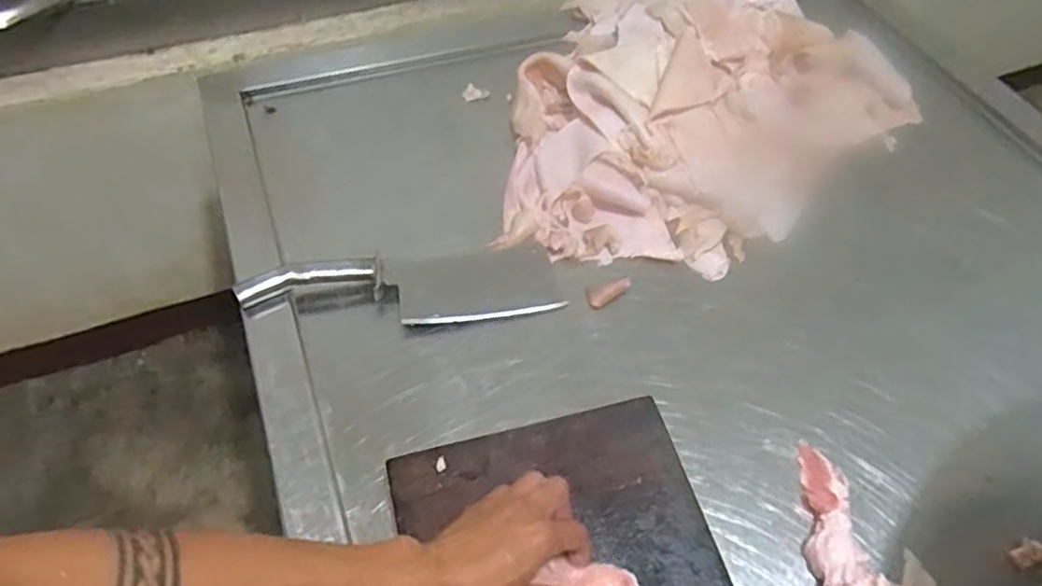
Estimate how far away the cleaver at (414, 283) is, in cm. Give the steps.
Edges: (239, 303), (558, 281)
True span ≈ 34.4 cm
Span in pixels = √((558 - 239)² + (303 - 281)²) = 320 px
Focal length ≈ 690 px
Depth = focal length · true span / span in pixels = 690 · 34.4 / 320 = 74.2 cm
